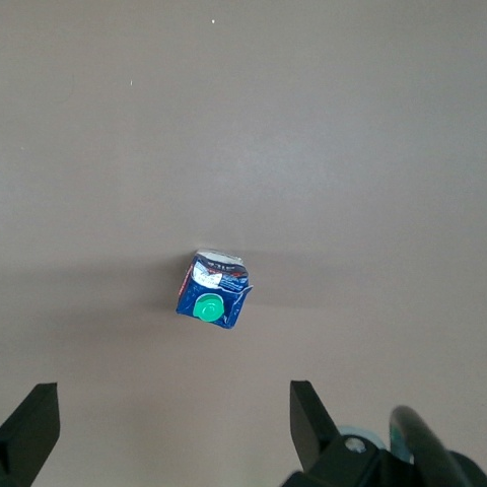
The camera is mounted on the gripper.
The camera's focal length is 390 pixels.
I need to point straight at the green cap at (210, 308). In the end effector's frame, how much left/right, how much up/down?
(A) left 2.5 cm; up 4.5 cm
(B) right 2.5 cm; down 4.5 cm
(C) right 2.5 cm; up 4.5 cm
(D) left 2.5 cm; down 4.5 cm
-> B
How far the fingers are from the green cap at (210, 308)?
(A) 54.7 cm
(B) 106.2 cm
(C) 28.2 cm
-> C
